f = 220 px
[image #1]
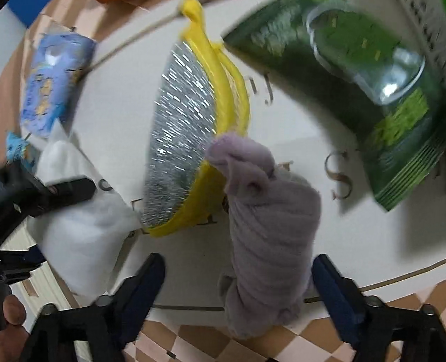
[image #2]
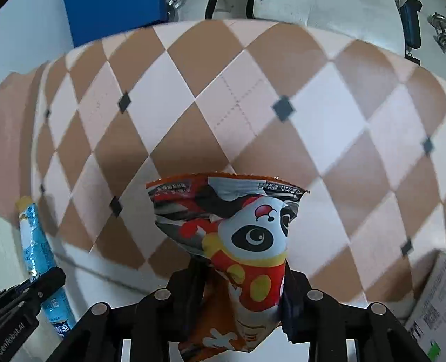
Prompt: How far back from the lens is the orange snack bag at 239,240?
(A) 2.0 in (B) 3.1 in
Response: (B)

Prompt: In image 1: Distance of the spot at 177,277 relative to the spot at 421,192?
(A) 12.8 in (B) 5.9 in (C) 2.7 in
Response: (B)

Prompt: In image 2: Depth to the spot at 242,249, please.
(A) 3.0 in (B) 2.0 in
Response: (A)

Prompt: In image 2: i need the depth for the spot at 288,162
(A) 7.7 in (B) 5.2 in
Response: (B)

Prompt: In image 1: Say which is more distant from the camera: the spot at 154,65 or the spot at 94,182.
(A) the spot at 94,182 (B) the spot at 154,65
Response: (A)

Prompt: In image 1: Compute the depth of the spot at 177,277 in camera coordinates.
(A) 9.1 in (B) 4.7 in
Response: (B)

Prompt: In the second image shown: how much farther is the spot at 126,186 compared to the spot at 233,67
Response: 0.8 in

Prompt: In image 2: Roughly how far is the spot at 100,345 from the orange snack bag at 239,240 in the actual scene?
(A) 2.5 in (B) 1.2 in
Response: (A)

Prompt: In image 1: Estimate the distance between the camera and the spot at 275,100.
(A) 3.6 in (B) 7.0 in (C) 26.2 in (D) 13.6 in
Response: (A)

